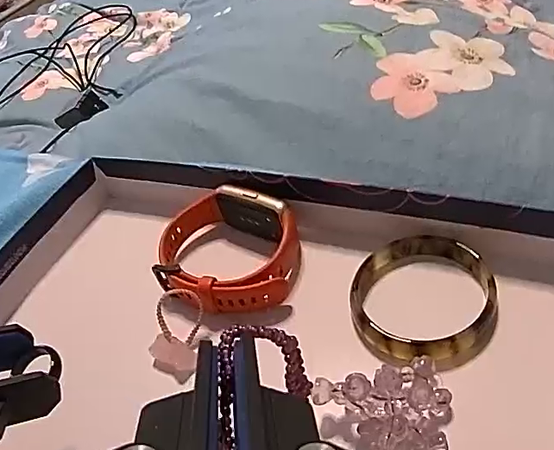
Query: how far away is the point at (289,218) from the camera in this shot
In cm, please. Round it.
Result: ~24 centimetres.
Query: Is the separation between the point at (9,127) and the camera under 160 centimetres? Yes or no?
Result: Yes.
Query: For this image, determine the depth of the point at (197,196). In cm, please. Round it.
Result: ~28 centimetres.
